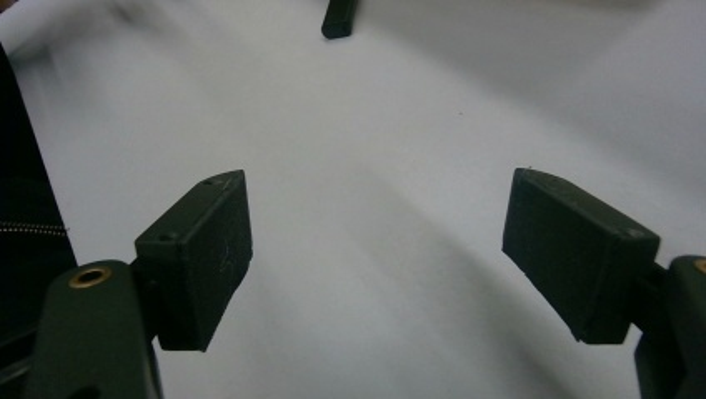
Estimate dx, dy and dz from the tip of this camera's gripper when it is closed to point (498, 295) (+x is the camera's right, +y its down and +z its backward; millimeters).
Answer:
(40, 26, -9)

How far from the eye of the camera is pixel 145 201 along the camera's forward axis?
0.199m

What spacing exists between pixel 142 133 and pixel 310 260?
0.160 metres

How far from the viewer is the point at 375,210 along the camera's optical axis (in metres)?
0.153

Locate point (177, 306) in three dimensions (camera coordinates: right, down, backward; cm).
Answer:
(-3.4, 2.1, -7.0)

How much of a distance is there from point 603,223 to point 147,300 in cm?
9.0

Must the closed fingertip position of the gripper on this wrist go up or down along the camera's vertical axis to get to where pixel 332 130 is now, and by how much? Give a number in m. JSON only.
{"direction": "up", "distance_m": 0.041}

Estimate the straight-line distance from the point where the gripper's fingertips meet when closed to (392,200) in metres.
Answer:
0.041

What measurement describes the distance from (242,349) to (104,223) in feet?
0.403

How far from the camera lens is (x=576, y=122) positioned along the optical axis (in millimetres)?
146

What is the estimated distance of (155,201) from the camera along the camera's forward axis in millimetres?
197

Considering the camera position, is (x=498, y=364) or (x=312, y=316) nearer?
(x=498, y=364)

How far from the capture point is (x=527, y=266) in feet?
0.303

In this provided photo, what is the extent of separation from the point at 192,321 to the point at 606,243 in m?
0.082

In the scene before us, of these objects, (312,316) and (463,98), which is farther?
(463,98)

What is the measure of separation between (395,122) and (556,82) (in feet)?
0.238

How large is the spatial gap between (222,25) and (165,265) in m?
0.256

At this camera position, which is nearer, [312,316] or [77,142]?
[312,316]

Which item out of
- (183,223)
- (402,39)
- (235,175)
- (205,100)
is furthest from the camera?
(205,100)

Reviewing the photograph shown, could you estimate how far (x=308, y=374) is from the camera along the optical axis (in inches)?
5.00

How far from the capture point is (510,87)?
0.538 ft

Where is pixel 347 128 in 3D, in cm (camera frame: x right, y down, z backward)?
(-0.3, -3.5, -18.1)

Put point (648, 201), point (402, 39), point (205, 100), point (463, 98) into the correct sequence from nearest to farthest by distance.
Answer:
point (648, 201)
point (463, 98)
point (402, 39)
point (205, 100)

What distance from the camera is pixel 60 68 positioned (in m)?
0.316

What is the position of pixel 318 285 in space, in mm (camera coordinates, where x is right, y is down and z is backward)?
(-13, 34, -143)

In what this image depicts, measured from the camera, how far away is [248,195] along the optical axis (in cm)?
17.9

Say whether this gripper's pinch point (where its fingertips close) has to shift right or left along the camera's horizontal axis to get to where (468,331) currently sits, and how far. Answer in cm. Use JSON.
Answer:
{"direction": "right", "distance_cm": 2.9}
